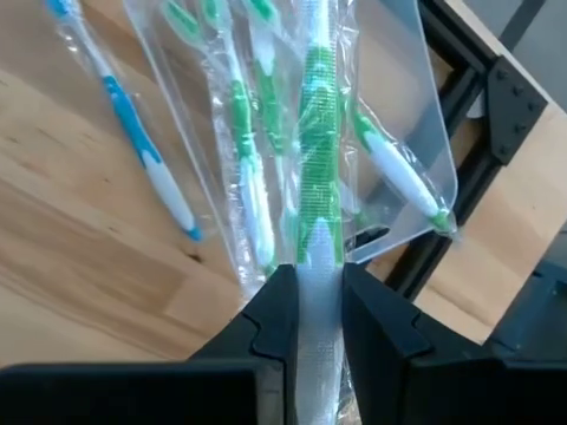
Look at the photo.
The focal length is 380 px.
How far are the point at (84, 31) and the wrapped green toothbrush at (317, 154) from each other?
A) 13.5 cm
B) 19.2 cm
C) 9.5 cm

B) 19.2 cm

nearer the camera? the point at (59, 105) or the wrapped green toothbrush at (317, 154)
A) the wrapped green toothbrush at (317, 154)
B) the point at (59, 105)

A) the wrapped green toothbrush at (317, 154)

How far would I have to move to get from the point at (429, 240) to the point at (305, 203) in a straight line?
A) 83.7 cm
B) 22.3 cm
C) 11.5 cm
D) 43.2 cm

B) 22.3 cm

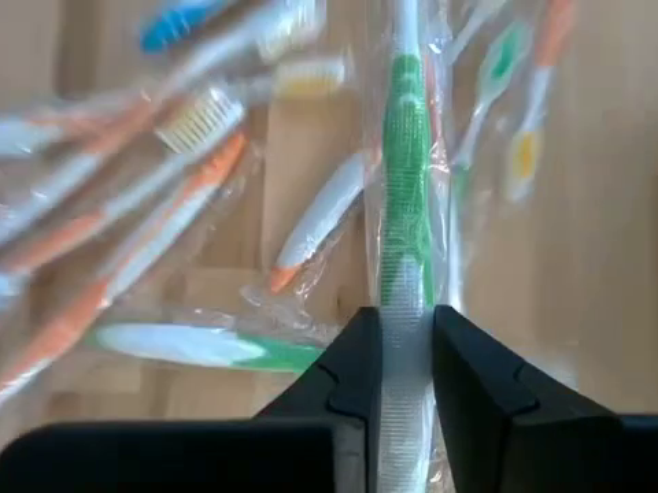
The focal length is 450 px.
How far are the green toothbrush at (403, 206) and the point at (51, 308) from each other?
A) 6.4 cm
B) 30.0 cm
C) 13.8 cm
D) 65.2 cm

C) 13.8 cm

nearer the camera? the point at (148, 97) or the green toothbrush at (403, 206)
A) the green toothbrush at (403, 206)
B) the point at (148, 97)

A) the green toothbrush at (403, 206)

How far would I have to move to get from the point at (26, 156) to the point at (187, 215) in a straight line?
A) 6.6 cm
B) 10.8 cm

A) 6.6 cm

